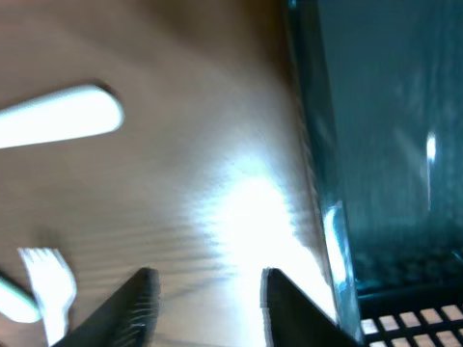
Operator: Suppose you drive the end effector forward by 40 millimeters. Would you still come up short of the white fork seen at (52,279)? Return a boolean.
Robot: True
Operator: How far is the handle seen at (3,295) beyond where the jaws currently end, along the gripper axis in mm? Roughly is fine.
Robot: 88 millimeters
Operator: Quick one: lateral offset from the jaws to the handle seen at (3,295) in mm? Roughly is fine.
Robot: 143 millimeters left
Operator: In the gripper's frame of reference, is the handle seen at (3,295) up or down from the jaws' axis, and how much in mm? Roughly is fine.
Robot: 102 millimeters down
Operator: Relative to my fingertips, how far to the side is the white fork seen at (52,279) in mm? Roughly is fine.
Robot: 106 millimeters left
